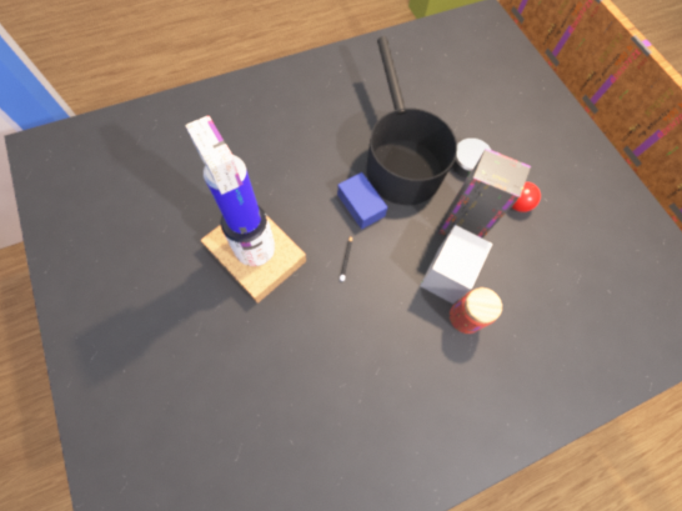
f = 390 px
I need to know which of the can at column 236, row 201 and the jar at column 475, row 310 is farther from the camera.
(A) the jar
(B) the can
A
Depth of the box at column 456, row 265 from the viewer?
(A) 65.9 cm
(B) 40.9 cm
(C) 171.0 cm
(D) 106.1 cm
A
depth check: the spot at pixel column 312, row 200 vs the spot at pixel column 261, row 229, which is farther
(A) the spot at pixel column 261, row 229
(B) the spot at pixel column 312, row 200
B
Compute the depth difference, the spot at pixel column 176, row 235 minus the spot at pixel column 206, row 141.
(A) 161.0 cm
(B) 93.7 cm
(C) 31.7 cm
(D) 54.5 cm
C
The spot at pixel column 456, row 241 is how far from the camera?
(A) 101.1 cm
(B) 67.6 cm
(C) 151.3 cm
B
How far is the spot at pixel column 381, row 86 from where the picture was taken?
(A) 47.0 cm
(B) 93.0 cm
B
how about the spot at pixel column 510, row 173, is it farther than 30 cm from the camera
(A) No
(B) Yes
B
